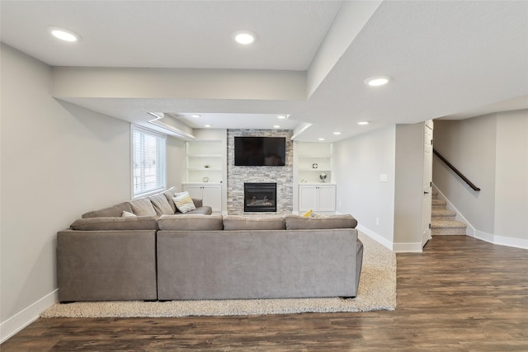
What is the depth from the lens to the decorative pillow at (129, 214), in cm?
294.3
